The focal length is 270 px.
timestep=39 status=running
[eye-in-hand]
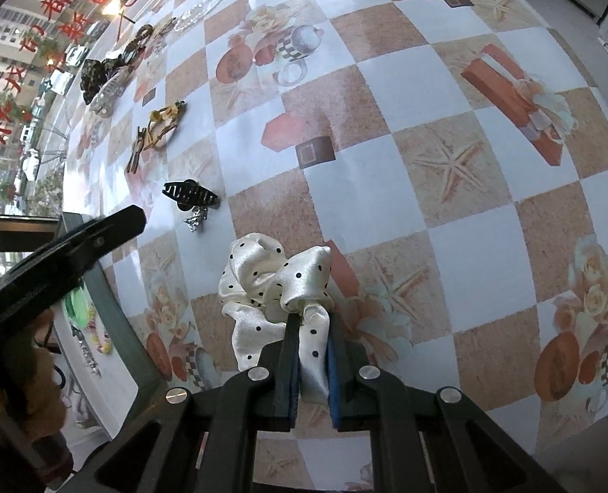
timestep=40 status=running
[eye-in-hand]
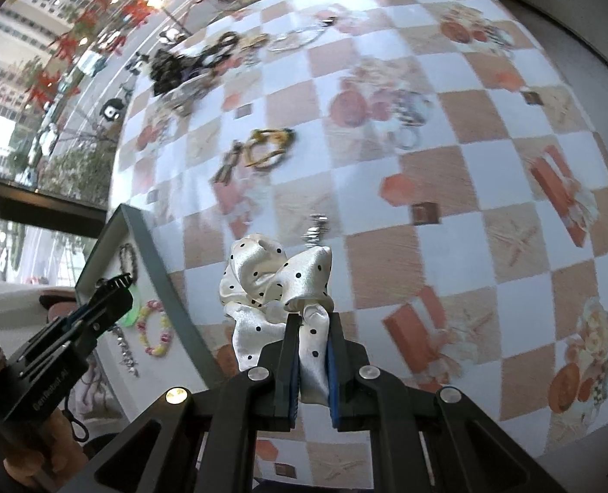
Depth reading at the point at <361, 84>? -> 25.4 centimeters
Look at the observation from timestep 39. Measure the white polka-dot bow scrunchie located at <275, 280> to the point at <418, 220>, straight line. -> 9.2 centimeters
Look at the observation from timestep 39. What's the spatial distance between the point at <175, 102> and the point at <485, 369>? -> 35.1 centimeters
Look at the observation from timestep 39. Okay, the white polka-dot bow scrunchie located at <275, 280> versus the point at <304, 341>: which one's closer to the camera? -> The point at <304, 341>
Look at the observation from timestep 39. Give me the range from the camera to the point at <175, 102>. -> 22.3 centimeters
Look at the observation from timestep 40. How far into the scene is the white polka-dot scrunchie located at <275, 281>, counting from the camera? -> 12.9 centimeters
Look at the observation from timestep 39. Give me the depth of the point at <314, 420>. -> 16.9 centimeters
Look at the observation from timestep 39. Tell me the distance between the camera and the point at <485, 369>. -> 12.8 centimeters
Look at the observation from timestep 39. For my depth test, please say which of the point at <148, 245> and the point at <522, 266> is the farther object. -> The point at <148, 245>
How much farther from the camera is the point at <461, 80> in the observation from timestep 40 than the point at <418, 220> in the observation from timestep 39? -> 6.3 centimeters
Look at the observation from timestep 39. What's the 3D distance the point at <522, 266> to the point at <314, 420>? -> 18.0 centimeters
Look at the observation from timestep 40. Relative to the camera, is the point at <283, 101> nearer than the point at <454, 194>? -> No
